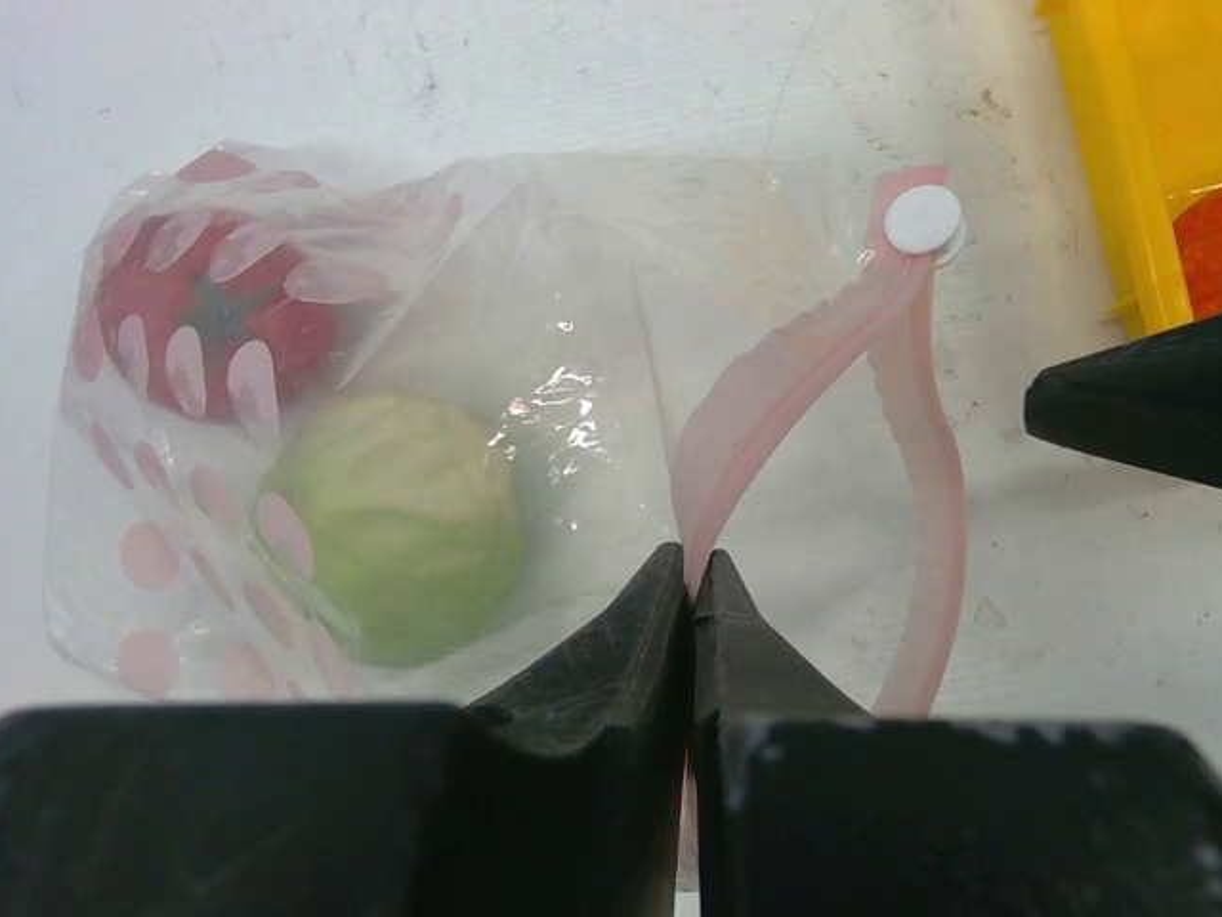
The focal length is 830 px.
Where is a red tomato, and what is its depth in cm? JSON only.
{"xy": [237, 310], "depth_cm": 28.6}
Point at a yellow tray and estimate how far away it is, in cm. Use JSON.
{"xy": [1215, 85], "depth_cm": 33.0}
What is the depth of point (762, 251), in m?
0.342
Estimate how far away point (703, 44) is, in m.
0.349
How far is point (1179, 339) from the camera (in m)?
0.142
